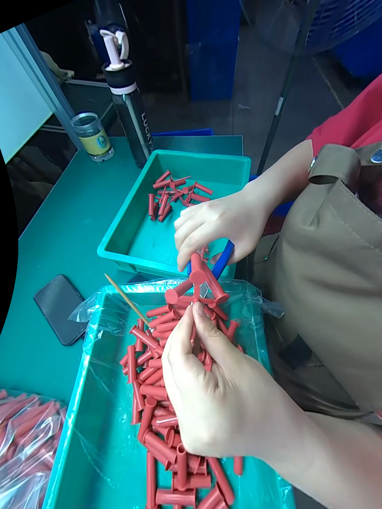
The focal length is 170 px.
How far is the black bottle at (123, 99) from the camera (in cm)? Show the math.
Edge pixels: (108, 30), (142, 168)
Physical size across the line of sight ≈ 38.0 cm
Size in the image = √((142 - 108)² + (168 - 30)²) = 142 px
Depth = focal length × physical size / size in the image = 170 × 38.0 / 142 = 45.5 cm
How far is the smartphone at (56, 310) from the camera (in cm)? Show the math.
Edge pixels: (48, 283), (82, 336)
Physical size across the line of sight ≈ 13.0 cm
Size in the image = √((82 - 48)² + (336 - 283)²) = 63 px
Depth = focal length × physical size / size in the image = 170 × 13.0 / 63 = 35.1 cm
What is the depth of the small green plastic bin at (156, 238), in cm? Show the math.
Edge pixels: (206, 153), (137, 272)
Physical size across the line of sight ≈ 33.1 cm
Size in the image = √((206 - 137)² + (272 - 153)²) = 138 px
Depth = focal length × physical size / size in the image = 170 × 33.1 / 138 = 40.8 cm
